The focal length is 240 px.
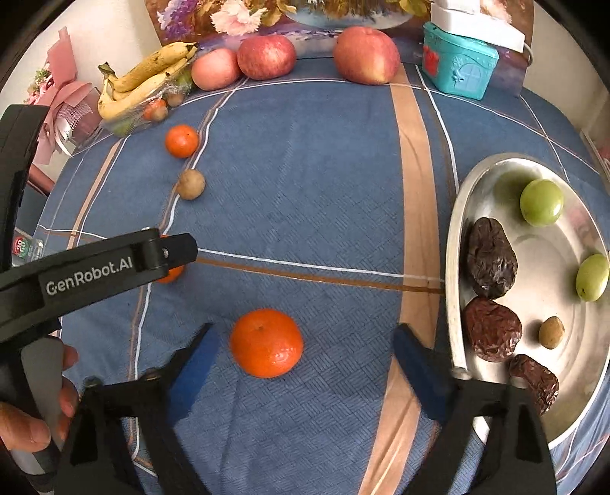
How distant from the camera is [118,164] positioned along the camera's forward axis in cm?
24.3

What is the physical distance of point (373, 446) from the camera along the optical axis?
0.11 metres

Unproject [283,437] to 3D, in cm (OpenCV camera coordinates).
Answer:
(-1.3, 11.1, 11.7)

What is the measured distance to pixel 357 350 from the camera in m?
0.13

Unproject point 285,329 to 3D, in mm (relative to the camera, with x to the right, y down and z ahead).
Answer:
(-9, 34, 115)

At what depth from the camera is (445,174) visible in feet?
0.48

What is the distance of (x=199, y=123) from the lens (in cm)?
22.1

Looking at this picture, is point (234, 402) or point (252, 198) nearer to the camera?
point (234, 402)

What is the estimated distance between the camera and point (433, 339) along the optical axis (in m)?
0.12

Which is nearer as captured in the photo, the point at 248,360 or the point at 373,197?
the point at 248,360

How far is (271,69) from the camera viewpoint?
21.3 centimetres

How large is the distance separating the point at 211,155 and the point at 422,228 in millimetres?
195

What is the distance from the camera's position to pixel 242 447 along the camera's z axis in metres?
0.12

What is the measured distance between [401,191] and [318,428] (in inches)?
6.58

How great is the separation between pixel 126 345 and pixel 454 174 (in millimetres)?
310

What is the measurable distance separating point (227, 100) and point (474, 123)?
0.28 meters

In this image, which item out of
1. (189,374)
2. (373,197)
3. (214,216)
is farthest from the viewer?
(214,216)

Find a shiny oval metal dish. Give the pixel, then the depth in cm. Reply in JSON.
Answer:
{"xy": [453, 243], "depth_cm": 10.6}
